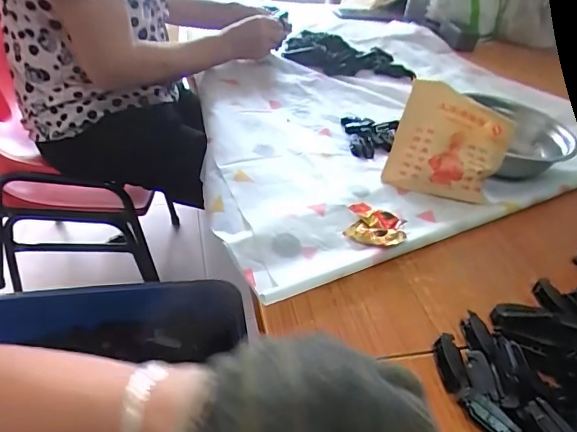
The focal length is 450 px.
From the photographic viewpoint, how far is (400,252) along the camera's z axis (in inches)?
19.85

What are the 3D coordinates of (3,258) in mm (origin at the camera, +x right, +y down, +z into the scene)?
(-603, 89, 958)

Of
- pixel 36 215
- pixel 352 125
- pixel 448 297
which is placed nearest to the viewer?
pixel 448 297

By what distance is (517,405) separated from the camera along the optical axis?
0.355 m

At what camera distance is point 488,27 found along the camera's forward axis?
1238mm

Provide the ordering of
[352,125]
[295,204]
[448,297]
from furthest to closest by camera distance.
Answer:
1. [352,125]
2. [295,204]
3. [448,297]

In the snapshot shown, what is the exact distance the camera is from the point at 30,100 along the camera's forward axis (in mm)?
790

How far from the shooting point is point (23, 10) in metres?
0.728

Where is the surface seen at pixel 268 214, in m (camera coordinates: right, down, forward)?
(-0.024, -0.002, 0.530)

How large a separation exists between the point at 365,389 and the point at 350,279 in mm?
237

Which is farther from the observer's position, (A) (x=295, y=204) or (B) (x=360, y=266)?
(A) (x=295, y=204)

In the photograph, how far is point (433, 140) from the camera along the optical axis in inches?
23.30

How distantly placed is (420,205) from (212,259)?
0.883 meters

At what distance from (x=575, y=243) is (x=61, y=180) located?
0.850m

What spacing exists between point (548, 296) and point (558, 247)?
100mm

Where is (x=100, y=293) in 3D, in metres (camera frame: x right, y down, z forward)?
(-0.338, 0.140, 0.815)

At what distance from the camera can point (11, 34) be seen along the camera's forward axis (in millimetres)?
744

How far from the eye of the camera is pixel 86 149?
34.03 inches

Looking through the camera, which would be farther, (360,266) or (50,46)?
(50,46)

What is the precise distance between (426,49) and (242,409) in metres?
1.065

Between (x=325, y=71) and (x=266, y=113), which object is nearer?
(x=266, y=113)

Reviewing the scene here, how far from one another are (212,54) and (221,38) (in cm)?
4.6

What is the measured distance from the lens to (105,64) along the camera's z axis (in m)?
0.781
